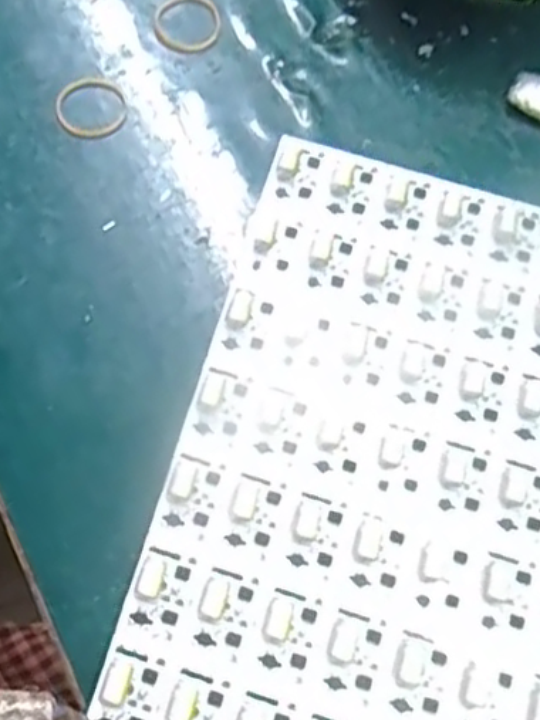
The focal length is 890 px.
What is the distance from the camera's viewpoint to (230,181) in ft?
1.190

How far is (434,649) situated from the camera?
0.998 feet

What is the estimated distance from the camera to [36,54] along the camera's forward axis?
37.3 cm

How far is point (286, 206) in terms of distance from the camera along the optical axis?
36.1 centimetres

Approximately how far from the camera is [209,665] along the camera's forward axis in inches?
11.52

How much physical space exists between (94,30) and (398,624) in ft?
0.893

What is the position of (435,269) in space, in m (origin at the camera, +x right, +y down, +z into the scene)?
(0.064, -0.036, 0.358)

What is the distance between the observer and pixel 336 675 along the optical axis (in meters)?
0.296

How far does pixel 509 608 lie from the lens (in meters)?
0.312

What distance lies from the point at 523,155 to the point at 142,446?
8.02 inches

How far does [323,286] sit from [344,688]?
0.482 ft

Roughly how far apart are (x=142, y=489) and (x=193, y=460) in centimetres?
2.1

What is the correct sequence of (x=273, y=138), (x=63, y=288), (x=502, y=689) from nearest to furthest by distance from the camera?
(x=502, y=689)
(x=63, y=288)
(x=273, y=138)

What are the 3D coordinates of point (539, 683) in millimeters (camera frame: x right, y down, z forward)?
(89, 108, 304)

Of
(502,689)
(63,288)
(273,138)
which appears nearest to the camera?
(502,689)

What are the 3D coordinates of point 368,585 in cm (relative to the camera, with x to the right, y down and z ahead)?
(3.3, 7.8, 30.9)

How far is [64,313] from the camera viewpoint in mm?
331

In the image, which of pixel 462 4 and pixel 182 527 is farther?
pixel 462 4

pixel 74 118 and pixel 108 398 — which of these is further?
pixel 74 118

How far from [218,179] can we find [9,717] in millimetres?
218

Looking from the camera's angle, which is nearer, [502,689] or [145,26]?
[502,689]

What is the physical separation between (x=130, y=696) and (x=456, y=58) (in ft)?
0.972

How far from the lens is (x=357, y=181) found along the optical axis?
367mm
